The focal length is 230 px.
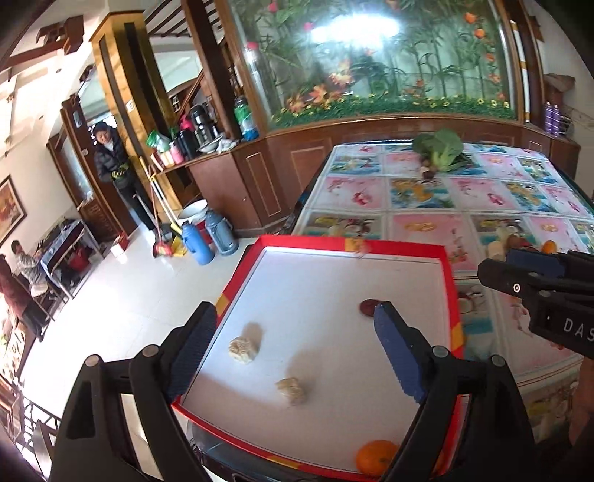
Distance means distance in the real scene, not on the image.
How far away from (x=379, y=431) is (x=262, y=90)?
1551 mm

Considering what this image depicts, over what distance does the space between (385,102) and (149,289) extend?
2158mm

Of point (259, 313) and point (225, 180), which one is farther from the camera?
point (225, 180)

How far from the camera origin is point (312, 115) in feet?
3.940

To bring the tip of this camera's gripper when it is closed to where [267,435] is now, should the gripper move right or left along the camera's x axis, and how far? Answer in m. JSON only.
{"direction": "left", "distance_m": 0.023}

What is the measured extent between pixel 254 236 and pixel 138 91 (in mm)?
1611

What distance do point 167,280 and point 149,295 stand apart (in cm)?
21.1

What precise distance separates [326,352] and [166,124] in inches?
82.54

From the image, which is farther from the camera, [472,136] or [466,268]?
[472,136]

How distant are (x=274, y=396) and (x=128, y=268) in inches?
98.19

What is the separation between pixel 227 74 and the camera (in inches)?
47.14

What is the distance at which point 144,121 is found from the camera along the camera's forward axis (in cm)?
134.1

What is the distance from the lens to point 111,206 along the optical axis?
240.9 centimetres

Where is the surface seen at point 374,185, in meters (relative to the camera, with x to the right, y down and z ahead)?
(0.161, -0.119, 0.434)

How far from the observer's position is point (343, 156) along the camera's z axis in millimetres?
586

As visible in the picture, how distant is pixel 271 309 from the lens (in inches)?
9.91

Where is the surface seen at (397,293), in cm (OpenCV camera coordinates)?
(11.4, 5.4, 23.1)

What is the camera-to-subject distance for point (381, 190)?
0.414 metres

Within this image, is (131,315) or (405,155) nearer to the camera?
(405,155)

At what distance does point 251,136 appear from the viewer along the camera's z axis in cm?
130.4

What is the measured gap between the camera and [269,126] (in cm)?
130.9

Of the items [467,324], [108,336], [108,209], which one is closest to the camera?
[467,324]

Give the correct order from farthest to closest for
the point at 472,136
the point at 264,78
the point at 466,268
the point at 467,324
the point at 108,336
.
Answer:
the point at 108,336
the point at 264,78
the point at 472,136
the point at 466,268
the point at 467,324

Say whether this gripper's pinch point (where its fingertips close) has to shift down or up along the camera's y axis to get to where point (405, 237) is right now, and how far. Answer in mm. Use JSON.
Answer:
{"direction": "up", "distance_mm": 44}

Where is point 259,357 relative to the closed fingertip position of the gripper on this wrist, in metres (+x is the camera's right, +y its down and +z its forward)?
(-0.035, 0.078, 0.077)

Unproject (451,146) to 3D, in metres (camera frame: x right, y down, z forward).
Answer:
(0.341, -0.214, 0.376)

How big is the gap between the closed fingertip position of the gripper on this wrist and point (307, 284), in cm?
14.1
